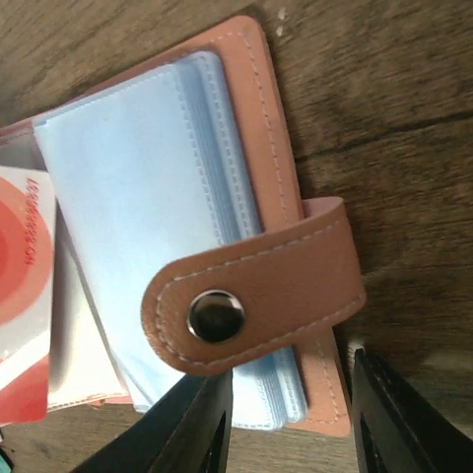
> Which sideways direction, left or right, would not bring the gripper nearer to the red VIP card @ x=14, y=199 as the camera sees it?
right
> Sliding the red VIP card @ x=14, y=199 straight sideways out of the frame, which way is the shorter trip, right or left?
left
